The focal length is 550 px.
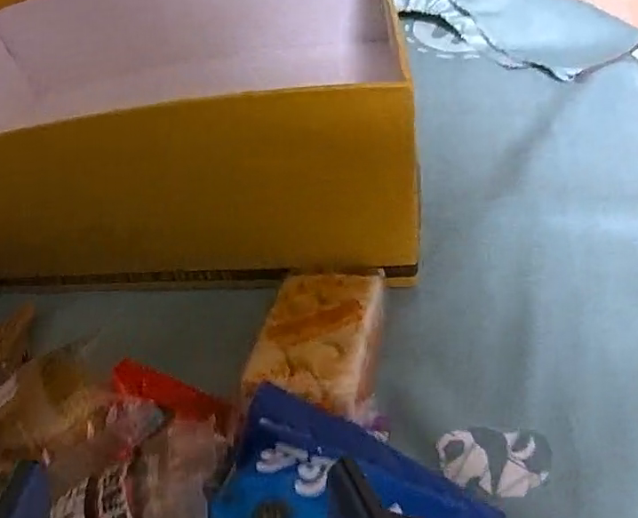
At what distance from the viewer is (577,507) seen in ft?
0.626

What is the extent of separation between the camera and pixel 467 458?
0.696 ft

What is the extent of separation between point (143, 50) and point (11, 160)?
24.2cm

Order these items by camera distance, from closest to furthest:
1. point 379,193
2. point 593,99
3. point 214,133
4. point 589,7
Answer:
point 214,133 → point 379,193 → point 593,99 → point 589,7

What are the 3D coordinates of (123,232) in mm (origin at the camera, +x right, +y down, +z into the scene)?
(-93, -14, 250)

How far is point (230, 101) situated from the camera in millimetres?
186

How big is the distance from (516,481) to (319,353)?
9.9 centimetres

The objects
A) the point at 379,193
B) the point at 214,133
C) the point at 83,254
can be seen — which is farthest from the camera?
the point at 83,254

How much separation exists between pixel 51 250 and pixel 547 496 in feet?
0.872

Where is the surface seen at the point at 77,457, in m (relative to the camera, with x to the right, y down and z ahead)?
(-0.073, 0.061, 0.148)

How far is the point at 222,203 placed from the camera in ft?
0.757

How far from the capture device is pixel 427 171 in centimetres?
31.7

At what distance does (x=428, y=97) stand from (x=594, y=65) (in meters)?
0.139

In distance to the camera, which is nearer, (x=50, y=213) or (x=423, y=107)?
(x=50, y=213)

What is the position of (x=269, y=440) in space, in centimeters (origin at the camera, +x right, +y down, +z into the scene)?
(-1.5, 5.8, 17.0)

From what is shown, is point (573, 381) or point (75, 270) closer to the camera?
point (573, 381)

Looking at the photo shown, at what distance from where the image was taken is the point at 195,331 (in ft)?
0.884

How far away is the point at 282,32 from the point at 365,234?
0.232m

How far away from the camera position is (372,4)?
376 mm

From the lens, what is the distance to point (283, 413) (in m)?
0.182

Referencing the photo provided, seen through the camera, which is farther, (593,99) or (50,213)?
(593,99)

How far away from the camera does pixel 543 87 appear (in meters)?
0.355

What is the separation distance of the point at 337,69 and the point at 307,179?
0.657ft
